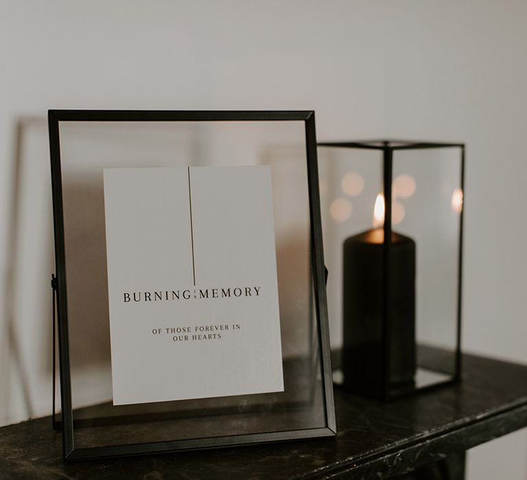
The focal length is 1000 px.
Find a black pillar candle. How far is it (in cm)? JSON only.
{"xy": [372, 313], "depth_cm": 85.3}
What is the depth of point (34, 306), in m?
0.780
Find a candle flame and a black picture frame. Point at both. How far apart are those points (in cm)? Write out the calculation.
Candle flame: pixel (379, 211), depth ≈ 85.1 cm
Black picture frame: pixel (62, 280), depth ≈ 72.0 cm
Offset in the image plane ≈ 24.9 cm
Depth offset = 85.1 − 72.0 = 13.1 cm
Distance = √(offset in the image plane² + depth offset²) = √(24.9² + 13.1²) = 28.1 cm
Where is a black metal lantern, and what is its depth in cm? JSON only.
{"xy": [392, 262], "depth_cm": 84.4}
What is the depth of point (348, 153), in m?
0.875
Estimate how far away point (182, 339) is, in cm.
73.3
